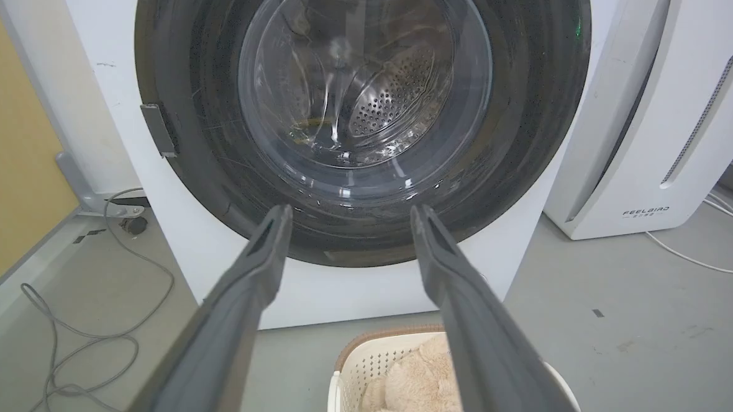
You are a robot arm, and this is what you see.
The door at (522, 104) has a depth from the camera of 362 mm.
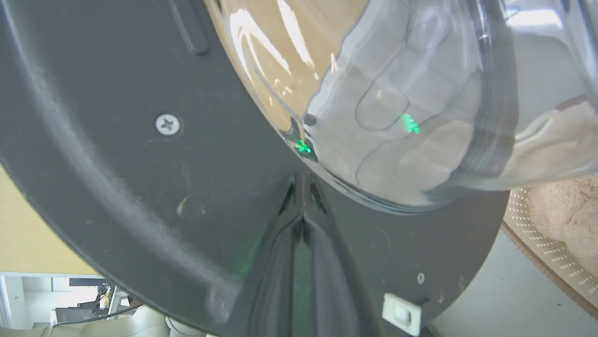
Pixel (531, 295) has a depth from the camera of 397 mm.
